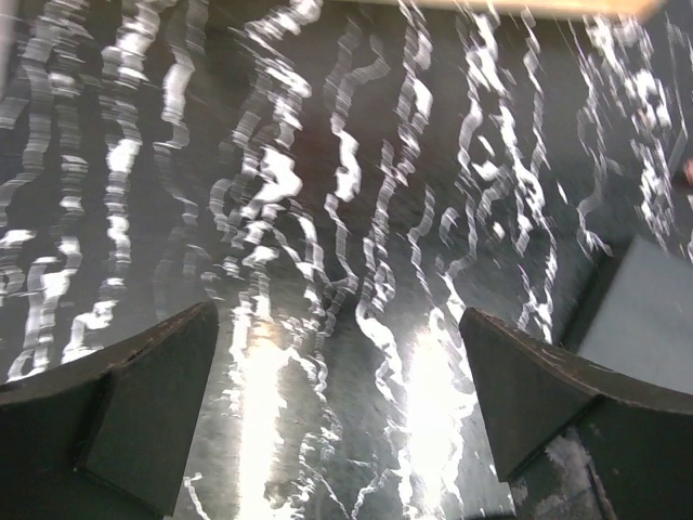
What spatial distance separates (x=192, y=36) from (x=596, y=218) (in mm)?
351

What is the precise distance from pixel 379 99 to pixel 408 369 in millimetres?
210

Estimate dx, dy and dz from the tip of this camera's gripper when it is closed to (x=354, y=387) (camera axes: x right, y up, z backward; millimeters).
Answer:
(7, -70, -157)

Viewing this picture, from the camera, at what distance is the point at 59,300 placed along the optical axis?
312 millimetres

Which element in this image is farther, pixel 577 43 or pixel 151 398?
pixel 577 43

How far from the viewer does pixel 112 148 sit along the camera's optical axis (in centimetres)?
32.6

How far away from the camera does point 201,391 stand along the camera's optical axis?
0.13m

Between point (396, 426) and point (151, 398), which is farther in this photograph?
point (396, 426)

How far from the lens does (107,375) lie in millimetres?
82

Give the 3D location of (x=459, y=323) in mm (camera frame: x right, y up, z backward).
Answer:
(81, -43, -307)

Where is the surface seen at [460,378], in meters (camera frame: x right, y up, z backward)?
(0.082, -0.084, -0.308)

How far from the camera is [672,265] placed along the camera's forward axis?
31.9cm

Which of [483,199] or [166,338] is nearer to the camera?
[166,338]

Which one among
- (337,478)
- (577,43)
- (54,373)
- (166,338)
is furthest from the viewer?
(577,43)

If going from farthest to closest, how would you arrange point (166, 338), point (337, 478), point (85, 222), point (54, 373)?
point (85, 222) → point (337, 478) → point (166, 338) → point (54, 373)

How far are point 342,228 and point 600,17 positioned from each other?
0.28 m

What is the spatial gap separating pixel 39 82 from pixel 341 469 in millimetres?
379

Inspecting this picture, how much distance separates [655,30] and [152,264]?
1.454 feet

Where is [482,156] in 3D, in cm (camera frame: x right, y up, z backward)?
(10.5, 8.4, -32.8)

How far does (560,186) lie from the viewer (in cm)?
32.6

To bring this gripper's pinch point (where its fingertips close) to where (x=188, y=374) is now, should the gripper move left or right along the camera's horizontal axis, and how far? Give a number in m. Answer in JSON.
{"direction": "left", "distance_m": 0.044}

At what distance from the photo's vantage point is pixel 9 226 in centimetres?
31.8

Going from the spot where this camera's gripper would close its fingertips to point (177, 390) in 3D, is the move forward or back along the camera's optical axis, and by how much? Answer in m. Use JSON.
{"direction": "back", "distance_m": 0.037}

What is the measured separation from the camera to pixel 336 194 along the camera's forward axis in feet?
1.06

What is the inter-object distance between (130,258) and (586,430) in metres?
0.32

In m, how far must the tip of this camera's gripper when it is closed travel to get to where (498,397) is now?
0.06

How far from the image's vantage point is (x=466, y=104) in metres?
0.33
